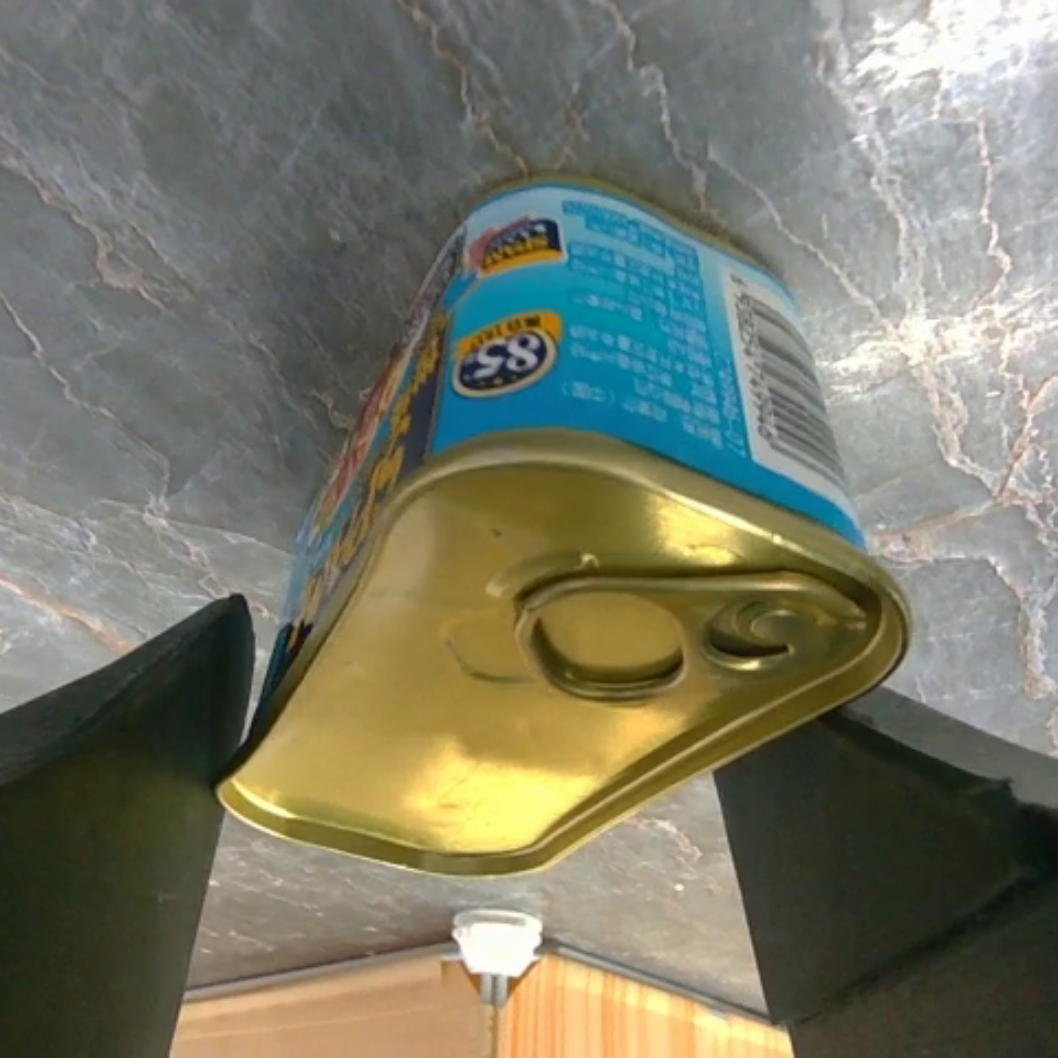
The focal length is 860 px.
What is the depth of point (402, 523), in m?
0.078
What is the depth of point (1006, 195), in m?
0.100
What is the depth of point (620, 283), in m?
0.089
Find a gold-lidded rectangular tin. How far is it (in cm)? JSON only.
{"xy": [585, 574], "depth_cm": 8.0}
